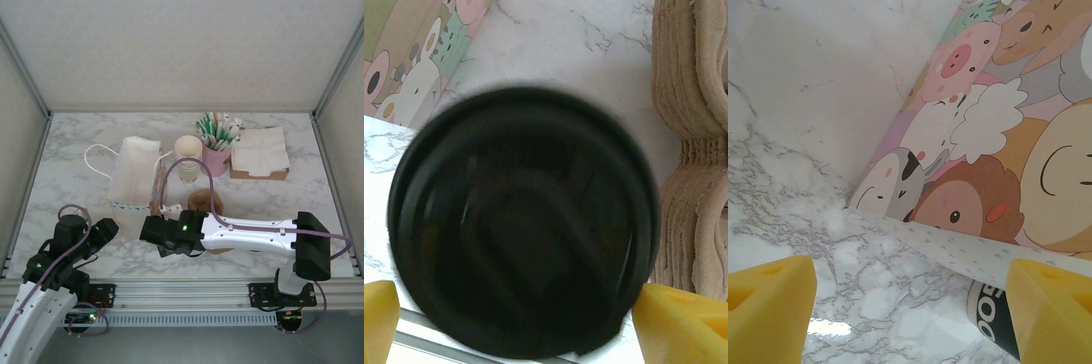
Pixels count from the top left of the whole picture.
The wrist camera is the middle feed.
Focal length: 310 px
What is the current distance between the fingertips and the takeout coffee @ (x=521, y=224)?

2.6 centimeters

